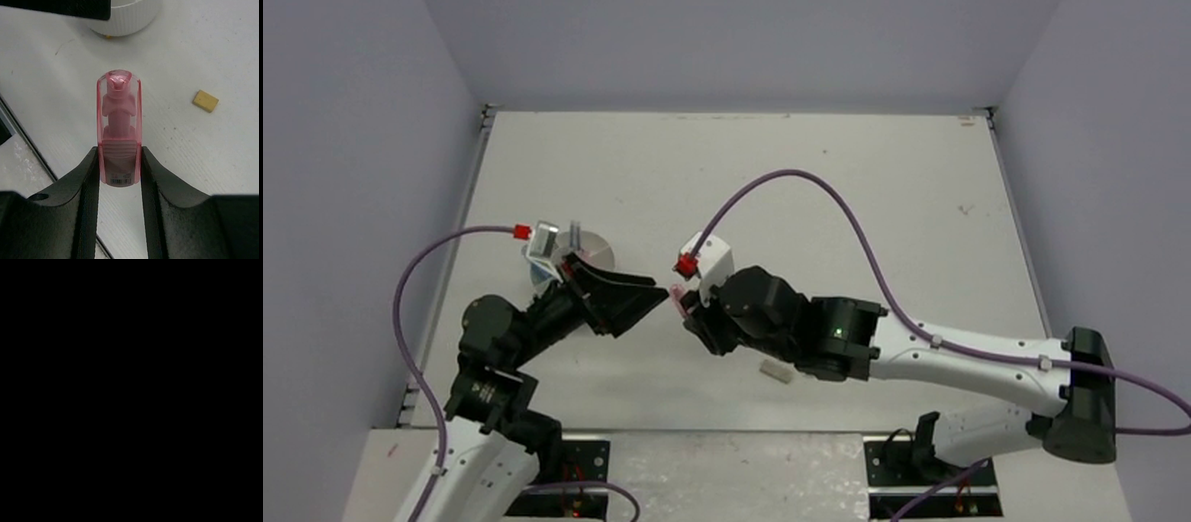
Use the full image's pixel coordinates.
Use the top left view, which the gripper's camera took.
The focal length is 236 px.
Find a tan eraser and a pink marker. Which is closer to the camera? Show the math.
Tan eraser: at (206, 100), depth ≈ 35.3 cm
Pink marker: at (118, 125), depth ≈ 12.2 cm
Comparison: 12.2 < 35.3
Answer: pink marker
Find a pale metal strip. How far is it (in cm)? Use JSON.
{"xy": [17, 129], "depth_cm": 37.3}
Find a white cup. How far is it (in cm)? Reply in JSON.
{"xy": [133, 8], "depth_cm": 30.5}
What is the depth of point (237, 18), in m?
0.39
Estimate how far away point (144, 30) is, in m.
0.39
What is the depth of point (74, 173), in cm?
10.0
